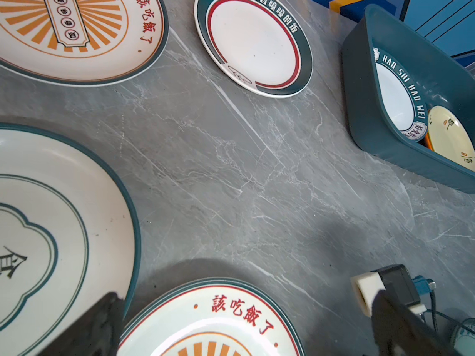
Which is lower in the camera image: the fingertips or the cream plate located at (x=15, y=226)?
the fingertips
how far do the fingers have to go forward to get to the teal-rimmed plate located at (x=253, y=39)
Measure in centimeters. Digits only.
33.6
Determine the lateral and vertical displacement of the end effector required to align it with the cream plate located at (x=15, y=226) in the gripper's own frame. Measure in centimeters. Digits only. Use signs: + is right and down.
[-16.1, 3.3]
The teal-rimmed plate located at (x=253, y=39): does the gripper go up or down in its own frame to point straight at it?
up
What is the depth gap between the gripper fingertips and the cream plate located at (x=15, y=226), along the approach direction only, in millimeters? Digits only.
82
